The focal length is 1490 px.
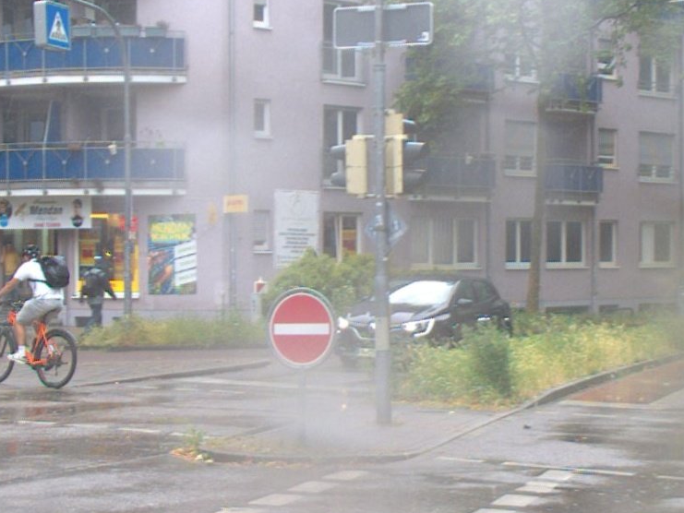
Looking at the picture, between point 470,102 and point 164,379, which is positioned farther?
point 470,102

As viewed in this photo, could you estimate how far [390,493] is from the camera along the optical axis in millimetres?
12845

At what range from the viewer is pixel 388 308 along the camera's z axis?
611 inches

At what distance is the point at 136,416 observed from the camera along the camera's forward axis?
506 inches

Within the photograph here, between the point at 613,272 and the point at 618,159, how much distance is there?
3.54 meters

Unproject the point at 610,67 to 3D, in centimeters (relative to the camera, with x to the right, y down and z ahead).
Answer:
(740, -496, 4092)

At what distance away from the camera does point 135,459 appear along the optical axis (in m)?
12.8

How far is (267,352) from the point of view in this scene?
13.0m

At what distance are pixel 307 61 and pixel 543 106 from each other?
6.41 meters

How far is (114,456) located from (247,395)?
122 centimetres

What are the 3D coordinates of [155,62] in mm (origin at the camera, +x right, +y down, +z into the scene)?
(-4759, -4749, 38456)

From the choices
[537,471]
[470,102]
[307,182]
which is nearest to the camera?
[537,471]

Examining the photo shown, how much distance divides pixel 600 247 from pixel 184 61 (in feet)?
52.3

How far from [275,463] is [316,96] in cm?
2818

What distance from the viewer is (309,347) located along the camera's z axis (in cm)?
1295

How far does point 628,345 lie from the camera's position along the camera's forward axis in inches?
946

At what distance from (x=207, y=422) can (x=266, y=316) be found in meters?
1.01

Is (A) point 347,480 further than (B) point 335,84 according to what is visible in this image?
No

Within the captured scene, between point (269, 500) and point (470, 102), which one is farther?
point (470, 102)

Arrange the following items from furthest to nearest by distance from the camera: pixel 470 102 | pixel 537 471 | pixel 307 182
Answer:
1. pixel 307 182
2. pixel 470 102
3. pixel 537 471

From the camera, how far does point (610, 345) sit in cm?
2334

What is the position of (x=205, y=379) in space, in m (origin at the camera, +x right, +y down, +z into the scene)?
(-1.18, 1.02, 12.95)

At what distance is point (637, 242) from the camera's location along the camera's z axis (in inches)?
1921
